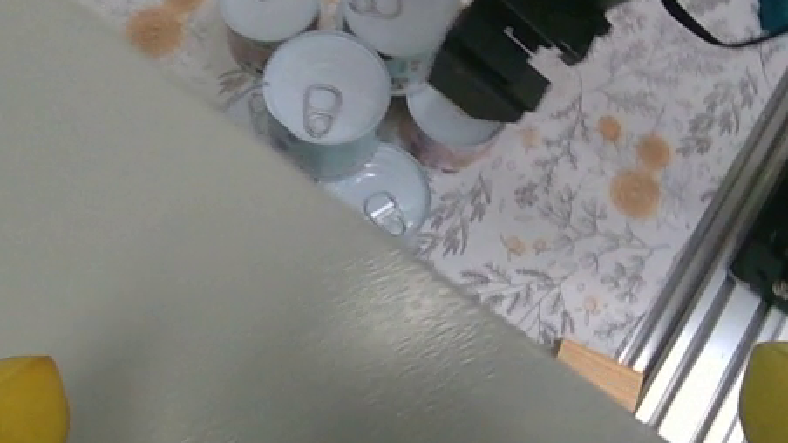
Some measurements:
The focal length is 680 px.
the lid at (401, 4) distance along gripper axis - 355 millimetres
fingertips to the can at (326, 98) - 316 millimetres
